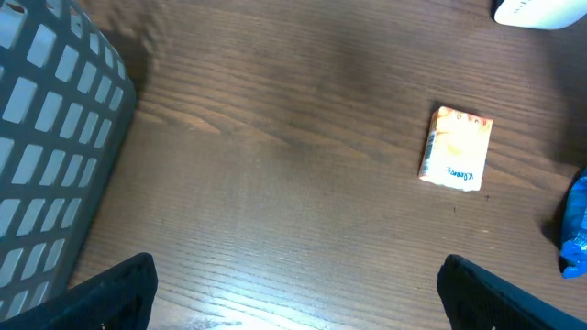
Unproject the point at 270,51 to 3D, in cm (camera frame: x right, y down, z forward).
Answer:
(-3.0, -13.0, 33.9)

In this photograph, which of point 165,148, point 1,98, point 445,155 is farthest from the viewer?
point 165,148

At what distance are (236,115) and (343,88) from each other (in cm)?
12.3

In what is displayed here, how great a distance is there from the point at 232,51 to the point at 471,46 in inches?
10.83

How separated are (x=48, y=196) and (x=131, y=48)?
19.8cm

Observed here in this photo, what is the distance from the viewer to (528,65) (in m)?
0.337

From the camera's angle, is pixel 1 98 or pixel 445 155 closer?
pixel 1 98

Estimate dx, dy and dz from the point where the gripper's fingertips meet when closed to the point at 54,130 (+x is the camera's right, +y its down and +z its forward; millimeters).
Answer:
(-168, -58, 110)

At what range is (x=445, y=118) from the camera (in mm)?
298

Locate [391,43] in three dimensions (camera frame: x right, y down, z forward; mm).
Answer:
(109, -141, 340)

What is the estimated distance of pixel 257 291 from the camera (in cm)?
30.2

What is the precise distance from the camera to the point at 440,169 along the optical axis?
0.960 feet

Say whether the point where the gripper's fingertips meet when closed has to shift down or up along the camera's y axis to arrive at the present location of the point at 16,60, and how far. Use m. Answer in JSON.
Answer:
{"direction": "up", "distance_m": 0.093}

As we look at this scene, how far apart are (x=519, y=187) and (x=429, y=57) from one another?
0.173 meters

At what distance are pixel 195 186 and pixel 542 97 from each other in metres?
0.396

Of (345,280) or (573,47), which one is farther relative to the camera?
(573,47)

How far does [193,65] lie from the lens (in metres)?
0.336

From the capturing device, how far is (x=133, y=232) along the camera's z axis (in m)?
0.309

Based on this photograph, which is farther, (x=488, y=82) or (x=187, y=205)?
(x=488, y=82)

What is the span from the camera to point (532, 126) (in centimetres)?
32.6

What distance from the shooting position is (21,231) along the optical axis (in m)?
0.205

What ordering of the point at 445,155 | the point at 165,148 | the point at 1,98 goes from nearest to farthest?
the point at 1,98, the point at 445,155, the point at 165,148

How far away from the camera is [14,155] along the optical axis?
0.587 ft

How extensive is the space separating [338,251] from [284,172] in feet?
0.326

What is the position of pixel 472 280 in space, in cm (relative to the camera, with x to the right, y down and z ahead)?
(4.7, 3.0, 7.8)

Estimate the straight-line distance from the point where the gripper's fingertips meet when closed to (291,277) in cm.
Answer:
22.3

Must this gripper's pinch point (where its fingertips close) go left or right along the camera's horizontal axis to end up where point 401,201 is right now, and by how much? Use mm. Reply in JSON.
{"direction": "right", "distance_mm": 112}
